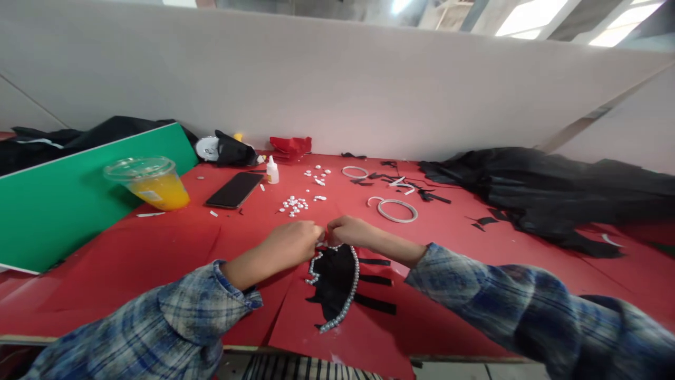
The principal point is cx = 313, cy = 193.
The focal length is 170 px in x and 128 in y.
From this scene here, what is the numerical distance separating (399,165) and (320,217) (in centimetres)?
44.8

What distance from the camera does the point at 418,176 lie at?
552 mm

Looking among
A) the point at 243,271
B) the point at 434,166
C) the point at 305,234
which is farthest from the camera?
the point at 434,166

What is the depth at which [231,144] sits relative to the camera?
49.3 centimetres

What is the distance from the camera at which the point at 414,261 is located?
0.619 feet

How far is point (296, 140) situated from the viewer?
56.5 cm

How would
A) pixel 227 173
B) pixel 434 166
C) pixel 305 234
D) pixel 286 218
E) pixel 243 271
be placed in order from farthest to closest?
pixel 434 166 → pixel 227 173 → pixel 286 218 → pixel 305 234 → pixel 243 271

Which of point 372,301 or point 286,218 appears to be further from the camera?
point 286,218

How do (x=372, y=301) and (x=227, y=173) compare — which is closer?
(x=372, y=301)

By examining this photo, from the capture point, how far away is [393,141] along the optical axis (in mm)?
658

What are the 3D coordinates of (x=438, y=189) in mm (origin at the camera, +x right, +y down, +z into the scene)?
(362, -14, 484)

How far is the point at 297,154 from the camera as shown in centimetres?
61.3

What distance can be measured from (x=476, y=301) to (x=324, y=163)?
512mm

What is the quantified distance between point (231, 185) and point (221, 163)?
12.5 cm

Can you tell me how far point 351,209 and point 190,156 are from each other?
47.5cm

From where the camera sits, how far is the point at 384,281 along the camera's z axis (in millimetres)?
249

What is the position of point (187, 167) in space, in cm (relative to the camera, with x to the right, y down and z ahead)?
(-34.6, -9.1, 45.9)

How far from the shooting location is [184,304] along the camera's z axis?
156 mm

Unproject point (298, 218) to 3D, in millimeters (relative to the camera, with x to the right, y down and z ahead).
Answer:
(-31, 72, 350)

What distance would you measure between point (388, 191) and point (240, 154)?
0.448 metres

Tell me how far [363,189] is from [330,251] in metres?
0.247

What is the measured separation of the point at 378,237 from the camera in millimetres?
213
